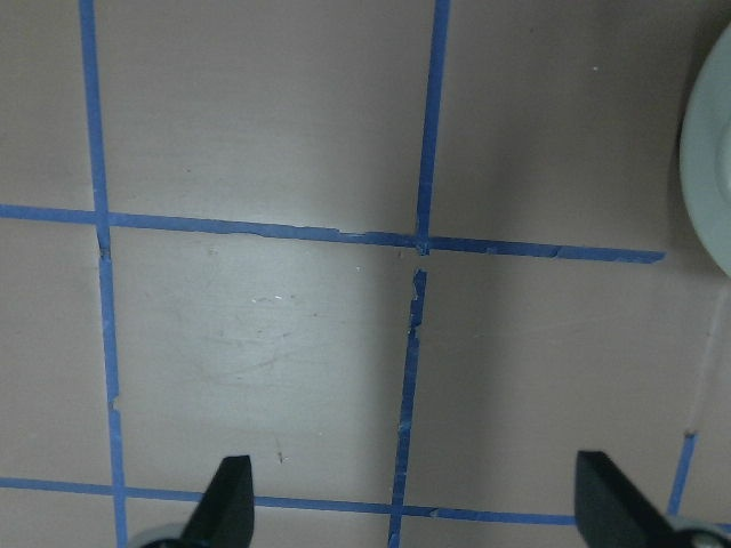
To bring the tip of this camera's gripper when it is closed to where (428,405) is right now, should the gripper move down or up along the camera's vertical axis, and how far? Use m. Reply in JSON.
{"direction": "down", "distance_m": 0.048}

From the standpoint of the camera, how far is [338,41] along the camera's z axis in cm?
35.7

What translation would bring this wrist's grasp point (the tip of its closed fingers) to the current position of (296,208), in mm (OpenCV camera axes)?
(-65, -107, 227)

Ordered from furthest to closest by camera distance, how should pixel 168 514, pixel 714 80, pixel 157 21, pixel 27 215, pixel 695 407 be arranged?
pixel 168 514 → pixel 695 407 → pixel 27 215 → pixel 157 21 → pixel 714 80

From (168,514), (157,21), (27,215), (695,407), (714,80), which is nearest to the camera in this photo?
(714,80)

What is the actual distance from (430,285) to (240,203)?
0.503 ft

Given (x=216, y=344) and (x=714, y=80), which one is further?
(x=216, y=344)

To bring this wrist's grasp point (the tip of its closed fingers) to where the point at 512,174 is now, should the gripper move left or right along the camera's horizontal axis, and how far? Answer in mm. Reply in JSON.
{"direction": "right", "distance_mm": 91}

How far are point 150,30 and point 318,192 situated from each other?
155 millimetres

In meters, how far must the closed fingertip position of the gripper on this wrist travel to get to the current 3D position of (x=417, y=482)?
0.313

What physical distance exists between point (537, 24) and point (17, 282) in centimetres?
42.1

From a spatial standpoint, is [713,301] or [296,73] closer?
[296,73]

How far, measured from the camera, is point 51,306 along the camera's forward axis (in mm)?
408

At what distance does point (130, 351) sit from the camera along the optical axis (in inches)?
16.44

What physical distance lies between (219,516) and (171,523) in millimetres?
406

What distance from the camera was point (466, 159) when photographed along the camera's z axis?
37.8 cm

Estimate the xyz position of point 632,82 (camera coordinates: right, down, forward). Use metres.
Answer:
(0.181, -0.133, 0.364)

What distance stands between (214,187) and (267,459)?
22.8 cm

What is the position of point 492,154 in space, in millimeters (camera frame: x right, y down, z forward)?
(88, -86, 377)

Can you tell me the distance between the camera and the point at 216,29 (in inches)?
13.98

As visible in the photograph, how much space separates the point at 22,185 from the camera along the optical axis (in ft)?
1.256

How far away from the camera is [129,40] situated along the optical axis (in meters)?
0.357

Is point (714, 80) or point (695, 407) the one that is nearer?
point (714, 80)

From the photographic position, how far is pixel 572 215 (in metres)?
0.388

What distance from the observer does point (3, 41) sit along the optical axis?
1.171 feet

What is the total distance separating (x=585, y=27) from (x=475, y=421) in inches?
11.91

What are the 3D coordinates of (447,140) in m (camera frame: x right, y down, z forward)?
(0.056, -0.096, 0.374)
